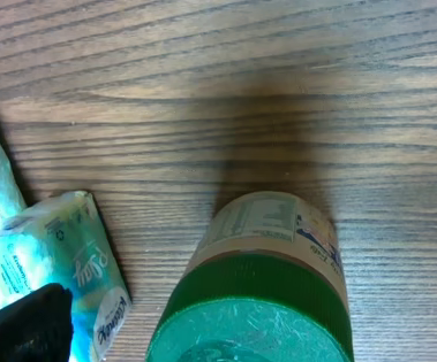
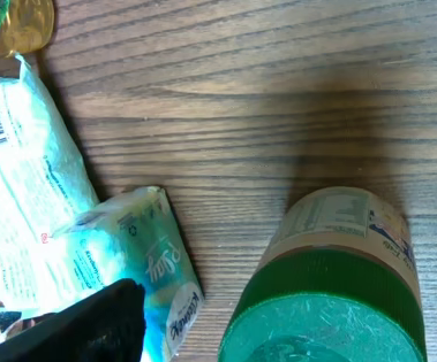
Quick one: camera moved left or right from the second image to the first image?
right
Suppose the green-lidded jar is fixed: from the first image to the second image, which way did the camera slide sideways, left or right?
left
